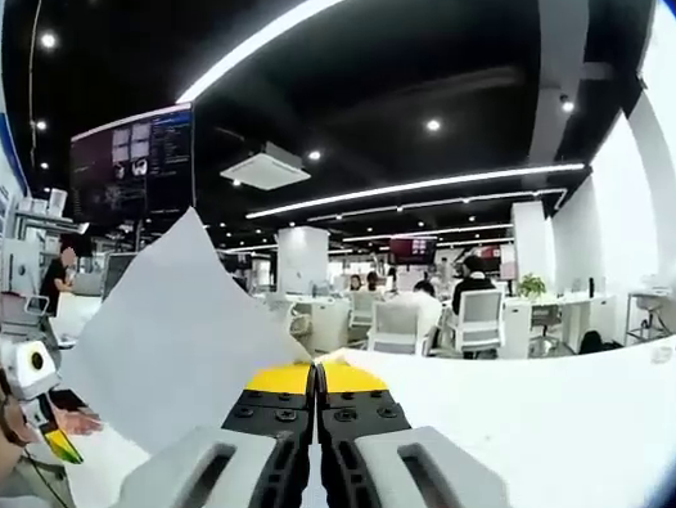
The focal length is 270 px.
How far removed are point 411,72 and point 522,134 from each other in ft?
6.408

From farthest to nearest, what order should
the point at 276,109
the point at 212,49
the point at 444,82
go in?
the point at 276,109
the point at 444,82
the point at 212,49

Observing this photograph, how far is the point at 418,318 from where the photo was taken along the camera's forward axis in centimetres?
220.2

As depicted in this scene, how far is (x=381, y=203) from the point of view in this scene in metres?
5.216

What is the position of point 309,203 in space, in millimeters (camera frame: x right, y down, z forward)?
(-546, -955, 5075)

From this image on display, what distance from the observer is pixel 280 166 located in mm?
3319

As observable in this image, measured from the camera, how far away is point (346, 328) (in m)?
4.042

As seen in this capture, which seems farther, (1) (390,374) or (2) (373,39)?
(2) (373,39)

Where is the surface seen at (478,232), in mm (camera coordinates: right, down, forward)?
(3290, -473, 5695)

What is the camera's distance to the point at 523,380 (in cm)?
63.9

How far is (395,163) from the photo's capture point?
400.3 cm

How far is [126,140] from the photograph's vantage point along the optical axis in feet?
2.030

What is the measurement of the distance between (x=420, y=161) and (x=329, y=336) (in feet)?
9.800

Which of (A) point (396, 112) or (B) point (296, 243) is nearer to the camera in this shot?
(A) point (396, 112)

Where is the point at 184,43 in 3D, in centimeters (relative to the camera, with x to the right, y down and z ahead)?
(-125.4, -177.8, 147.5)

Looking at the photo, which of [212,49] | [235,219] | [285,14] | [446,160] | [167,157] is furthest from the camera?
[235,219]

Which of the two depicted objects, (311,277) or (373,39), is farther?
(311,277)

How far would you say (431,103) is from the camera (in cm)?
257.6

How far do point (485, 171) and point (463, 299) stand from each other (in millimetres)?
2522

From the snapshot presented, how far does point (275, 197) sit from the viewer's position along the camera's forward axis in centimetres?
510.8

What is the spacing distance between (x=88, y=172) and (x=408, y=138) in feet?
11.362

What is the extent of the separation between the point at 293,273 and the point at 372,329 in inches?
125.26

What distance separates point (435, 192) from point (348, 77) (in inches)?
130.56
